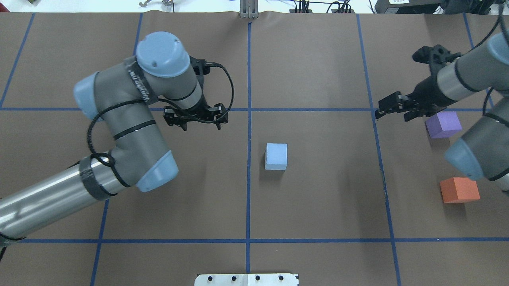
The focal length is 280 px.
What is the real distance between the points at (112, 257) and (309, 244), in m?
0.529
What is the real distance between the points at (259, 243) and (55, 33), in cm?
101.2
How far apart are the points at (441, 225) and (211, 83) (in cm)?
81.2
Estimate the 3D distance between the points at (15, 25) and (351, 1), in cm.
130.0
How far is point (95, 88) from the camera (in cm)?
44.9
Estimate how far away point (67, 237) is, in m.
0.751
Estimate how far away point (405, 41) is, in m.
1.000
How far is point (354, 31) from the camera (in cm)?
102.0
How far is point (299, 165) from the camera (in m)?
0.834
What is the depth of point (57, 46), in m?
0.975
